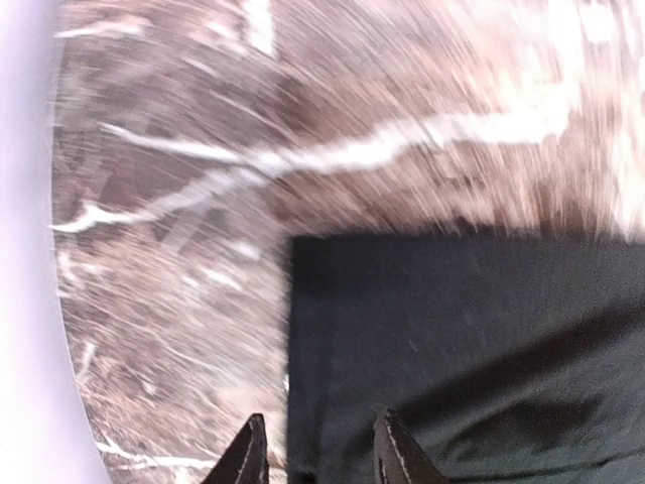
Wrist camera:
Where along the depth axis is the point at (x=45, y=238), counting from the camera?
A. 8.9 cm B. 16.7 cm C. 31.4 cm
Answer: B
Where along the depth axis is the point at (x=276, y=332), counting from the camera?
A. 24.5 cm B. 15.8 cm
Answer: B
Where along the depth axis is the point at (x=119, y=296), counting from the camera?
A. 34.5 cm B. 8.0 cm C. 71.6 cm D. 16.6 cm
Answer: D
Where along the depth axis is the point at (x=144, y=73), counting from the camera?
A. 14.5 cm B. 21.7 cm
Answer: A
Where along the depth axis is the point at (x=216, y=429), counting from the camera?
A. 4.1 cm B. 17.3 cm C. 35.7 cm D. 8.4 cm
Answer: B
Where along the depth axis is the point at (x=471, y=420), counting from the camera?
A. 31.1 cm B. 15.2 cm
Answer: B
